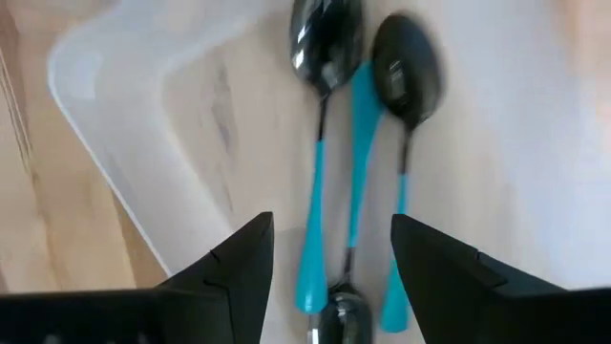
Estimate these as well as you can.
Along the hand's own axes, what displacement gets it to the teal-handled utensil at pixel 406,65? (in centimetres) right: 4 cm, then up: 5 cm, then forward: 8 cm
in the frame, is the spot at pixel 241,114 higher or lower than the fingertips higher
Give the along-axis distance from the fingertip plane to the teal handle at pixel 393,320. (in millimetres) 59 mm
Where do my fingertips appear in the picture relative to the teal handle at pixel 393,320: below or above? above
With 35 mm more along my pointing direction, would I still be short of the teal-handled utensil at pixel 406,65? yep
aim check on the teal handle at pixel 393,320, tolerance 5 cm nope
